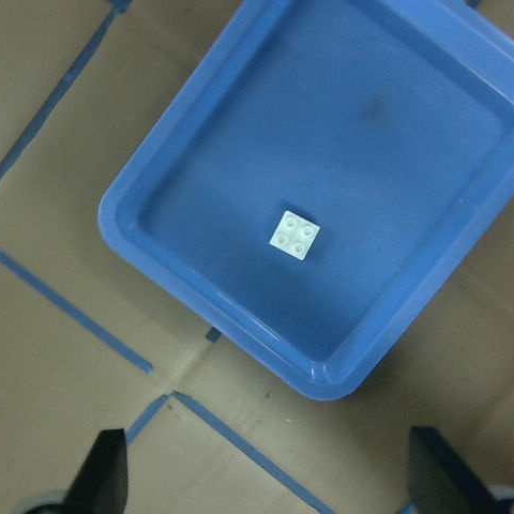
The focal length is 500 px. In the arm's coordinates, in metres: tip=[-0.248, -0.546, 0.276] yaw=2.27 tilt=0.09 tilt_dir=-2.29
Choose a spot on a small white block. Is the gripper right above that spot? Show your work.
Small white block: at (295, 235)
Where the gripper would land: (253, 317)
Error right in the image ~ 0.036 m
Error up in the image ~ 0.072 m
Image right, in the arm's axes = (cos(yaw), sin(yaw)) = (cos(2.27), sin(2.27)) = (-0.644, 0.765)
Image up, in the arm's axes = (-sin(yaw), cos(yaw)) = (-0.765, -0.644)
Move = error right * image right + error up * image up = 0.036 * (-0.644, 0.765) + 0.072 * (-0.765, -0.644) = (-0.078, -0.019) m
Target = tip + move = (-0.248, -0.546) + (-0.078, -0.019) = (-0.326, -0.565) m
Length of the move = sqrt((-0.078)**2 + (-0.019)**2) = 0.080 m
Lined up (within 0.02 m)? 0.080 >= 0.02, so no
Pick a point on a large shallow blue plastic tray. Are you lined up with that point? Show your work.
Large shallow blue plastic tray: at (387, 120)
Where the gripper would land: (253, 317)
Error right in the image ~ 0.119 m
Error up in the image ~ 0.169 m
Image right, in the arm's axes = (cos(yaw), sin(yaw)) = (cos(2.27), sin(2.27)) = (-0.644, 0.765)
Image up, in the arm's axes = (-sin(yaw), cos(yaw)) = (-0.765, -0.644)
Move = error right * image right + error up * image up = 0.119 * (-0.644, 0.765) + 0.169 * (-0.765, -0.644) = (-0.206, -0.018) m
Target = tip + move = (-0.248, -0.546) + (-0.206, -0.018) = (-0.454, -0.564) m
Length of the move = sqrt((-0.206)**2 + (-0.018)**2) = 0.207 m
Lined up (within 0.02 m)? 0.207 >= 0.02, so no
